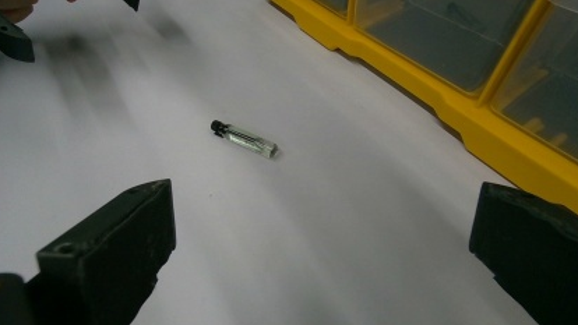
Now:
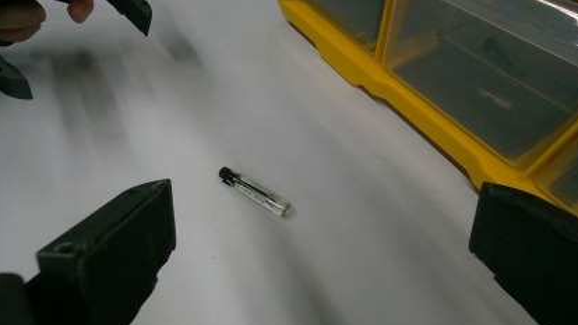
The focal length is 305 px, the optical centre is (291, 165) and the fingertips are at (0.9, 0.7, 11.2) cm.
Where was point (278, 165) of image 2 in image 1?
[265, 117]
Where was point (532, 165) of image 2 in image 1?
[483, 91]
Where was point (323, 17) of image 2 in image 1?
out of view
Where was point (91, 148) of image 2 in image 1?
[91, 116]
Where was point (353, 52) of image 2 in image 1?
[328, 17]
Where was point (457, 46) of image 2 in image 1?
[421, 8]
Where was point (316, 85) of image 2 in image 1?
[296, 52]
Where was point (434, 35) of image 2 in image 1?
[400, 0]
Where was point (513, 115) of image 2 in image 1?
[470, 58]
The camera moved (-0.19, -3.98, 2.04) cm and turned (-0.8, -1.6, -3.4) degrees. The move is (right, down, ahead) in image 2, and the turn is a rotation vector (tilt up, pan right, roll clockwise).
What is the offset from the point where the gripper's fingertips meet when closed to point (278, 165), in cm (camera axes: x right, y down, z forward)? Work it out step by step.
Same point in image 1: (265, 117)
Lens distortion: small
Without the rotation = (265, 117) rotated by (0.8, 1.6, 3.4) degrees = (277, 112)
Shift in y = 112 - 165 = -53 px
Pixels from centre = 112 - 165 = -53 px
Depth = (focal length * move down - pixels from centre * move ahead) / shift = (305 * (-3.98) - (-53) * 2.04) / (-53) = (-1213.9 - (-108.12)) / (-53) = -1105.78 / (-53) = 20.9 cm
Right of the camera = (x - centre x) * depth / focal length = (278 - 291) * 20.9 / 305 = -0.9 cm
Down from the camera = (y - centre y) * depth / focal length = (165 - 165) * 20.9 / 305 = 0.0 cm
From the fingertips = (right, down, depth) - fingertips = (-0.9, 0.0, 20.9) - (0.9, 0.7, 11.2) = (-1.8, -0.7, 9.7) cm
Between the fingers? no
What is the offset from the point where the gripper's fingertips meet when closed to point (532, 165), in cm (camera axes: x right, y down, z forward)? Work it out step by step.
Same point in image 1: (483, 91)
Lens distortion: small
Without the rotation = (483, 91) rotated by (0.8, 1.6, 3.4) degrees = (500, 97)
Shift in y = 97 - 165 = -68 px
Pixels from centre = 97 - 165 = -68 px
Depth = (focal length * move down - pixels from centre * move ahead) / shift = (305 * (-3.98) - (-68) * 2.04) / (-68) = (-1213.9 - (-138.72)) / (-68) = -1075.18 / (-68) = 15.8 cm
Right of the camera: about 12.7 cm
Down from the camera: about 0.0 cm
From the fingertips = (right, down, depth) - fingertips = (12.7, 0.0, 15.8) - (0.9, 0.7, 11.2) = (11.8, -0.7, 4.6) cm
Between the fingers? no
